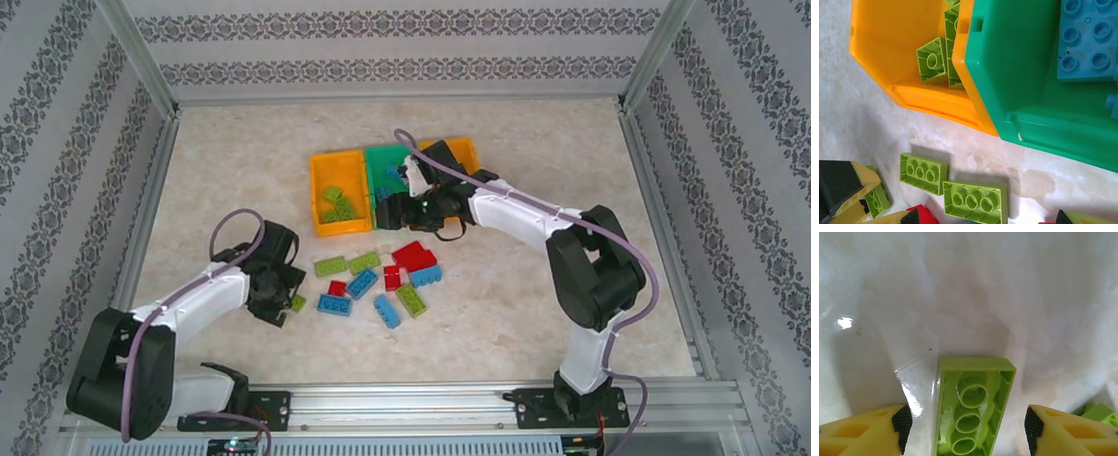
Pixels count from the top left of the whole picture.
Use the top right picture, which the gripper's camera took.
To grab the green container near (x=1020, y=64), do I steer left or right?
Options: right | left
right
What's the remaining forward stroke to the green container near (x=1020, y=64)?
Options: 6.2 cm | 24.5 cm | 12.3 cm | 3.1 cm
6.2 cm
